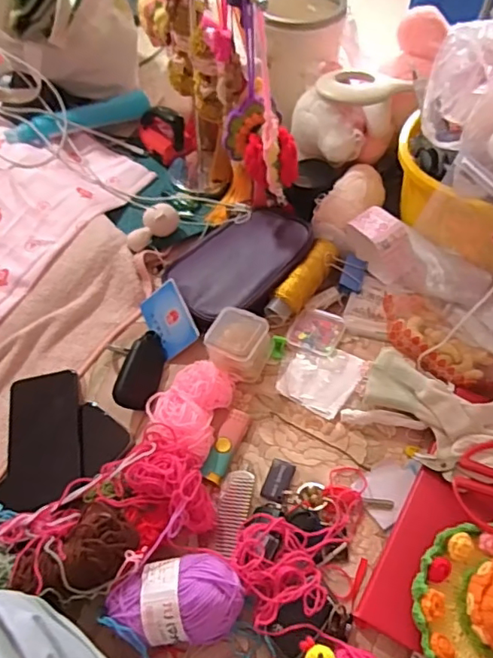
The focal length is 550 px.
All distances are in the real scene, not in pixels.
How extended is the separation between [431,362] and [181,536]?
12.26 inches

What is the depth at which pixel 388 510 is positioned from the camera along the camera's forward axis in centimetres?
52.4

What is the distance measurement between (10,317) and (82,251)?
118 millimetres

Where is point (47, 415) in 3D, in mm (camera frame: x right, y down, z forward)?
(-218, 96, 598)

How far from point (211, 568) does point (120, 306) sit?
1.108 feet

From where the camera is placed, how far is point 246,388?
1.964 ft

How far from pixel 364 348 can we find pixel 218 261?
0.205 metres

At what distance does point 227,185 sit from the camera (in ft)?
2.564

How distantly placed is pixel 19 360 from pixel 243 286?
274 mm

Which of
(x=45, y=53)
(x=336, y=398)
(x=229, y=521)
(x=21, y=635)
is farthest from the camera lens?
(x=45, y=53)

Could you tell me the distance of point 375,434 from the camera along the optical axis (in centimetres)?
56.5

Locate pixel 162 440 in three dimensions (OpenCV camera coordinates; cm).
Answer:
(-8.2, 11.1, 53.4)

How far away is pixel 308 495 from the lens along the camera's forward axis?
1.756 ft

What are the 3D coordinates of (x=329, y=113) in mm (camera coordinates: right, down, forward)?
(100, -257, 678)

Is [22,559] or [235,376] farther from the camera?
[235,376]

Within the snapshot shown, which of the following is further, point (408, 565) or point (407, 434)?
point (407, 434)

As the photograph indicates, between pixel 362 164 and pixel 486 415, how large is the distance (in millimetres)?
361

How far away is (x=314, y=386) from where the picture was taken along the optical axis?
59.1 cm

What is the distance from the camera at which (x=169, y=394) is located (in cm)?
57.0

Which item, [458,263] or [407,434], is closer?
[407,434]

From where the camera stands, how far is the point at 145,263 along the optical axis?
688mm

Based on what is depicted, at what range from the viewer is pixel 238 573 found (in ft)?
1.558

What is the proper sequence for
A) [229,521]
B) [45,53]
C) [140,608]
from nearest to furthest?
1. [140,608]
2. [229,521]
3. [45,53]
